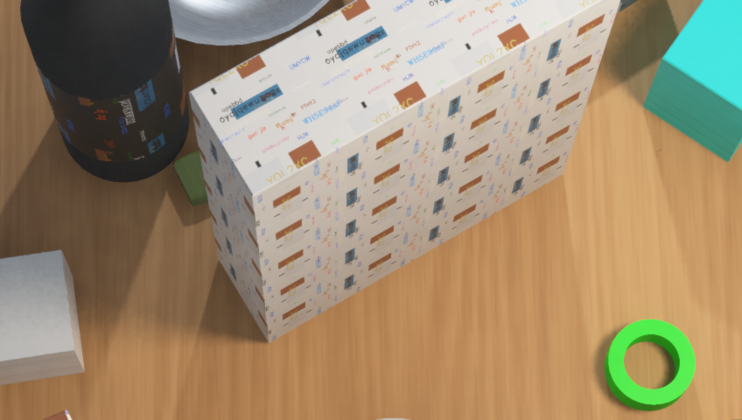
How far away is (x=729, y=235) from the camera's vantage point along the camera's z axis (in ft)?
4.448

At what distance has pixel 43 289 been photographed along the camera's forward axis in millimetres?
1280

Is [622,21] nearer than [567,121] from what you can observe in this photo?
No

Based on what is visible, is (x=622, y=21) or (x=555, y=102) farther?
(x=622, y=21)

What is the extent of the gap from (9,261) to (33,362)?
0.058 m

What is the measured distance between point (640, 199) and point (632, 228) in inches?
0.74

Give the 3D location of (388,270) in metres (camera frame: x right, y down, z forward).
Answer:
(0.010, 0.035, 1.337)

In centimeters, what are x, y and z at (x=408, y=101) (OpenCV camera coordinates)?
(1.7, -5.0, 106.2)

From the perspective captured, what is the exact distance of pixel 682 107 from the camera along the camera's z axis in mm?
1338

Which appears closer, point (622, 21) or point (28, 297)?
point (28, 297)

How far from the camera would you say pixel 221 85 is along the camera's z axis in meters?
1.063

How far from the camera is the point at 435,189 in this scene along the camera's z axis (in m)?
1.225

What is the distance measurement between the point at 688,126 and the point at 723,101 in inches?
2.62

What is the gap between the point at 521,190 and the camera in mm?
1341

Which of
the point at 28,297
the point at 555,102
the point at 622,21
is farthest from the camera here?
the point at 622,21

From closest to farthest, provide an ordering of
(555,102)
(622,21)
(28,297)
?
(555,102) < (28,297) < (622,21)

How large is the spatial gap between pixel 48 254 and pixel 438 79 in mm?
316

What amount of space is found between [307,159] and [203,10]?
351 millimetres

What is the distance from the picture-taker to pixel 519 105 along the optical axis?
116.6cm

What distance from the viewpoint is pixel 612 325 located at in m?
1.340

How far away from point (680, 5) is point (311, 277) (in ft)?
1.009

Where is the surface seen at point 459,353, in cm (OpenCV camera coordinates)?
(5.1, 8.2, 133.4)

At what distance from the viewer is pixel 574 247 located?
1.352 metres
